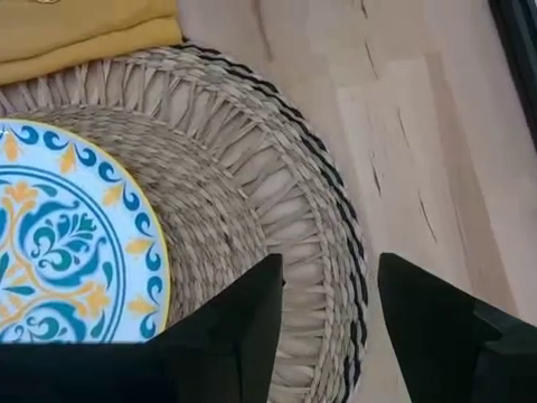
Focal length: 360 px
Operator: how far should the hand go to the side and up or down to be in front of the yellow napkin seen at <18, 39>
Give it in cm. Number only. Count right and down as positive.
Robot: (-19.4, -7.4)
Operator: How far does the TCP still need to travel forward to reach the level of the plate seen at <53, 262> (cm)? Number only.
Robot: 9.7
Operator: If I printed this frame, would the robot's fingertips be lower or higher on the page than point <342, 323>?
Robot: Higher.
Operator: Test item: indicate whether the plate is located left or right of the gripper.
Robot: left
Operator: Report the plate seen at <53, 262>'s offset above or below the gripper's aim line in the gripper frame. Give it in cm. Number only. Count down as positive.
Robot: 5.5
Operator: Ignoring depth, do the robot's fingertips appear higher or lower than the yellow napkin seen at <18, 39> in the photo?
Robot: Lower.
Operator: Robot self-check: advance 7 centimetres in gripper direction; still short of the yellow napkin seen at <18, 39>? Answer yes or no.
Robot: Yes.
